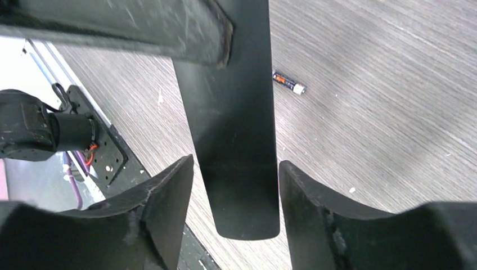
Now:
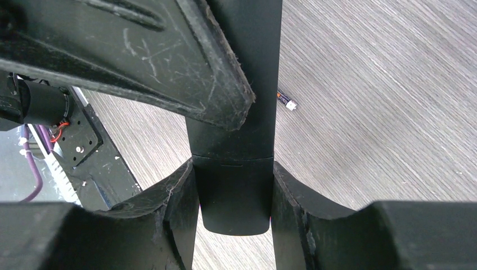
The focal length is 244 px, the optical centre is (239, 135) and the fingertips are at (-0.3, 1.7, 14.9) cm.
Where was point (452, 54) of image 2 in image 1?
out of view
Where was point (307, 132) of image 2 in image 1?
[322, 115]
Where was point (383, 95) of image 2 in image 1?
[404, 57]
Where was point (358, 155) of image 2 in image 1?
[384, 131]
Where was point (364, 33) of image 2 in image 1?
out of view
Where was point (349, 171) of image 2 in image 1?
[376, 150]
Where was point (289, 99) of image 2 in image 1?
[295, 83]
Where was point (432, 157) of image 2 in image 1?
out of view
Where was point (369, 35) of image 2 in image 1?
out of view
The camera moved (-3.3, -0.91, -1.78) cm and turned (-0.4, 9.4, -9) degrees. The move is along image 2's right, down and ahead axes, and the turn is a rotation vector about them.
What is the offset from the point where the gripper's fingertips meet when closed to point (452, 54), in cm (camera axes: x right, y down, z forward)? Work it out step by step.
Match in image 1: out of view, so can't triangulate
Depth by eye: about 24.3 cm
Right of the camera: about 21.4 cm
Down from the camera: about -8.2 cm
Offset = (right, down, depth) - fingertips = (21.4, -8.2, 24.3) - (-0.3, 1.7, 14.9) = (21.7, -9.9, 9.4) cm
Would the fingertips close on that exact spot? no
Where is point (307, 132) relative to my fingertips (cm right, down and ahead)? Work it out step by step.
Match in image 1: (322, 115)
Lens distortion: small
Without the rotation = (322, 115) rotated by (0.4, -9.4, 9) degrees = (282, 124)
Disparity in x = 282 - 307 = -25 px
Pixels from centre = 282 - 239 = 43 px
Depth = (focal length * move right - pixels from centre * move ahead) / disparity = (244 * (-3.3) - 43 * (-1.78)) / (-25) = (-805.2 - (-76.54)) / (-25) = -728.66 / (-25) = 29.1 cm
Right of the camera = (x - centre x) * depth / focal length = (307 - 239) * 29.1 / 244 = 8.1 cm
Down from the camera = (y - centre y) * depth / focal length = (132 - 135) * 29.1 / 244 = -0.4 cm
Offset = (right, down, depth) - fingertips = (8.1, -0.4, 29.1) - (-0.3, 1.7, 14.9) = (8.4, -2.1, 14.2) cm
Would the fingertips close on that exact spot? no
